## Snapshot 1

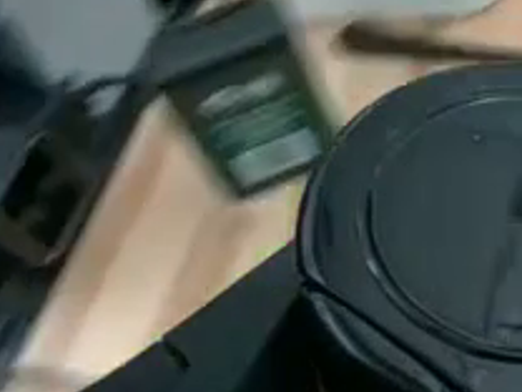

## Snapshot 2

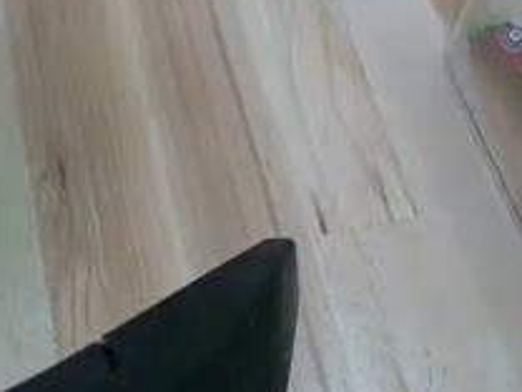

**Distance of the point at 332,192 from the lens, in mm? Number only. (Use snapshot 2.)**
309

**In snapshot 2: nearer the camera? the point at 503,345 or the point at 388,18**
point at 503,345

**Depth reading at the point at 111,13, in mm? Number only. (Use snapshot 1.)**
1948

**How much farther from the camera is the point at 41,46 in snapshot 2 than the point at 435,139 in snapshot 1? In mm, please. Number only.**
229

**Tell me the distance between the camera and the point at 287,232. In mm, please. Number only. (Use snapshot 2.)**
299

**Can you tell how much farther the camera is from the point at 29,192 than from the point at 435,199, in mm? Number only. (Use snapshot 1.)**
283

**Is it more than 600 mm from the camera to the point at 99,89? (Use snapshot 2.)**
no

